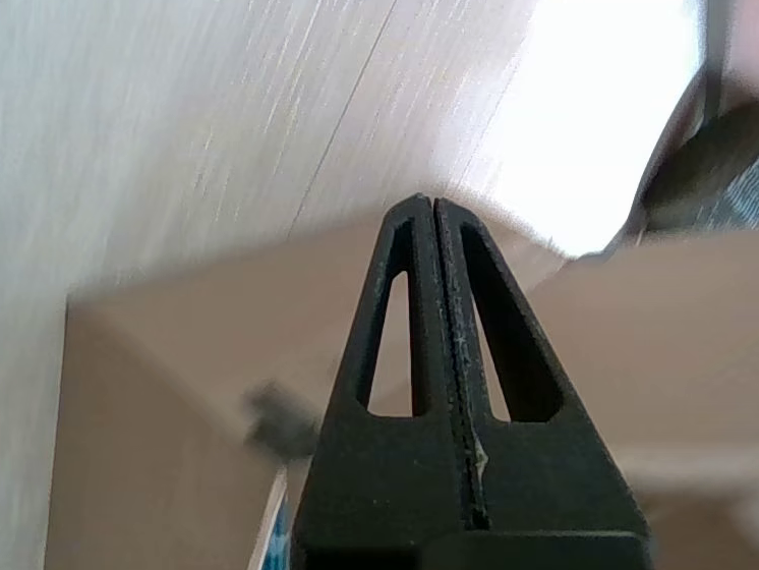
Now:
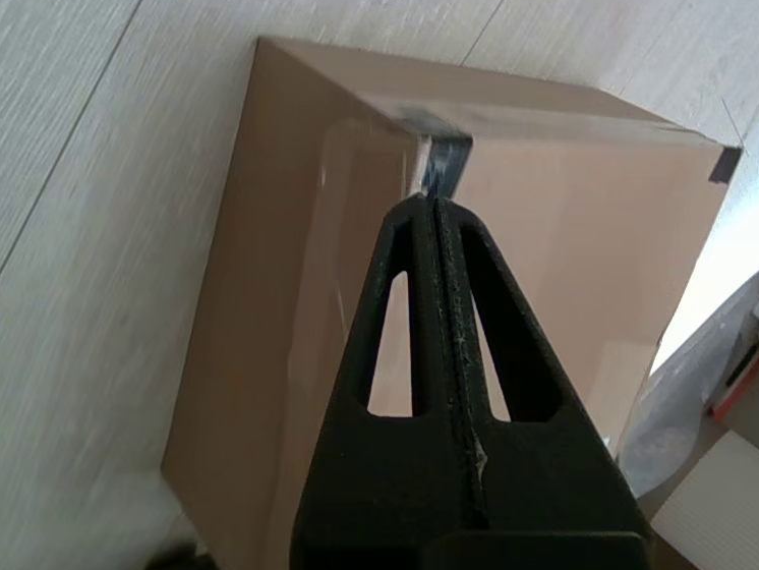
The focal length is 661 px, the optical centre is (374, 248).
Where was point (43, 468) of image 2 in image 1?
out of view
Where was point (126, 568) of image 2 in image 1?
out of view
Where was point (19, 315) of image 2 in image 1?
out of view
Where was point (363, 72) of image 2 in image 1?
[178, 335]
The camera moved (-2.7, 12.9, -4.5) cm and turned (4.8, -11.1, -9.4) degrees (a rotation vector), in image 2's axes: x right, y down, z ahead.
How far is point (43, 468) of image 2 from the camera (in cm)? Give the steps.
In image 1: out of view, so can't triangulate
Estimated depth ~ 37.1 cm
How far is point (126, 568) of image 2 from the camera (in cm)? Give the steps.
In image 1: out of view, so can't triangulate
Estimated depth ~ 46.5 cm
